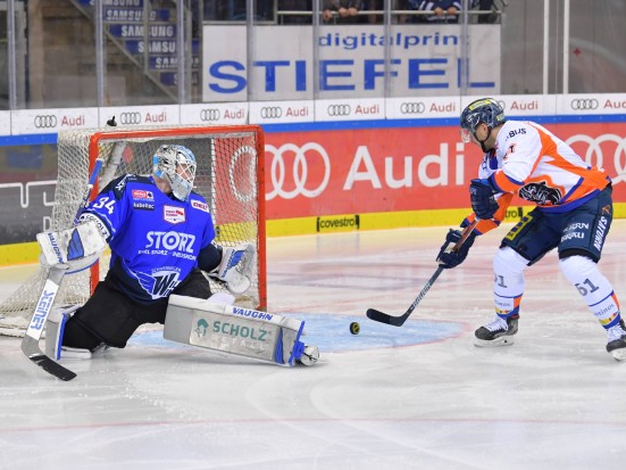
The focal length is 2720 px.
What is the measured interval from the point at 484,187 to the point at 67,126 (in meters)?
6.99

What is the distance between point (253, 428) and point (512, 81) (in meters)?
12.6

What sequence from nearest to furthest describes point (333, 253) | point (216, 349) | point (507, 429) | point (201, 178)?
point (507, 429)
point (216, 349)
point (201, 178)
point (333, 253)

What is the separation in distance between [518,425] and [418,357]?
2.34 meters

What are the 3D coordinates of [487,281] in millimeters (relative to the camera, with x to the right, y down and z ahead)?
(1045, 278, 16272)

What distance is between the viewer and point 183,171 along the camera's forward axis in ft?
37.9

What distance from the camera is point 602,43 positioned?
73.6 ft

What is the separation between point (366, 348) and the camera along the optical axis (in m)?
12.4

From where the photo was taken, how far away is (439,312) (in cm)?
1431

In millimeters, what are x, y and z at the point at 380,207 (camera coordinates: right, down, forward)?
(516, -210, 20981)

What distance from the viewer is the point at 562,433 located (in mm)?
9491

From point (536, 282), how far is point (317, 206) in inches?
179

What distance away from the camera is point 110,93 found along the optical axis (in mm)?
19197

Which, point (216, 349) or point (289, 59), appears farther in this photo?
point (289, 59)

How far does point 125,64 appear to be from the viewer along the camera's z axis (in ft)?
63.8

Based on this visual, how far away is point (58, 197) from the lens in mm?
13384

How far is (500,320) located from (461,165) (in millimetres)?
8891

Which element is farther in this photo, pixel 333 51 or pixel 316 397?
pixel 333 51

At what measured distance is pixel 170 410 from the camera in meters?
10.1

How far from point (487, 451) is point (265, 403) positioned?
1.51 metres

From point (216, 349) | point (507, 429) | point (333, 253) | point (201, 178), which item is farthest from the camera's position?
point (333, 253)

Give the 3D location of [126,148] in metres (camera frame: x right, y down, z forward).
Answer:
(-0.92, -0.43, 13.51)

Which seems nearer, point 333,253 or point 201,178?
point 201,178
